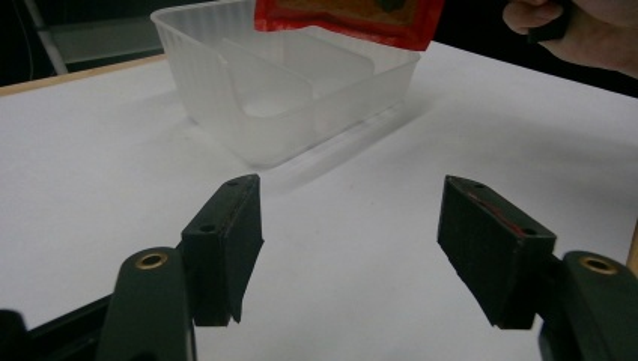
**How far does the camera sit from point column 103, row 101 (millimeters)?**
I'd say 336 millimeters.

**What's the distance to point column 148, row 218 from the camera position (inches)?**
Point column 148, row 218 sits about 8.8 inches away.

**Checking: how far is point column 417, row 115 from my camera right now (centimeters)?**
35.7 centimeters from the camera.

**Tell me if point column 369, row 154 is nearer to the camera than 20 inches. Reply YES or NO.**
YES.

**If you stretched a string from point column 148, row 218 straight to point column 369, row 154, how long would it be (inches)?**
Approximately 7.3 inches.

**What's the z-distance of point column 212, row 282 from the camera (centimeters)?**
About 7.1 centimeters.

